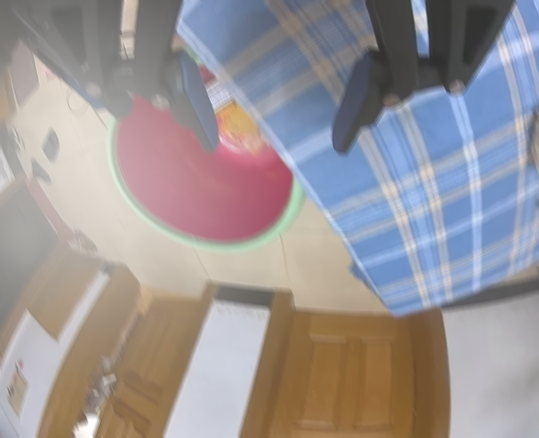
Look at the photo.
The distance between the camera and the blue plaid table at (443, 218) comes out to 0.192 meters.
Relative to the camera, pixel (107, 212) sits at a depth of 1.244 meters.
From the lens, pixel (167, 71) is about 0.063 meters away.
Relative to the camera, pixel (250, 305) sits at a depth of 1.285 meters.
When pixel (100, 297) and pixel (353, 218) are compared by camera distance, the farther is pixel (100, 297).
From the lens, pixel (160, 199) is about 0.325 meters away.
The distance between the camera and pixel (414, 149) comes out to 0.158 meters.
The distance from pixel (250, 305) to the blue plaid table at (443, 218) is 1.231 meters.
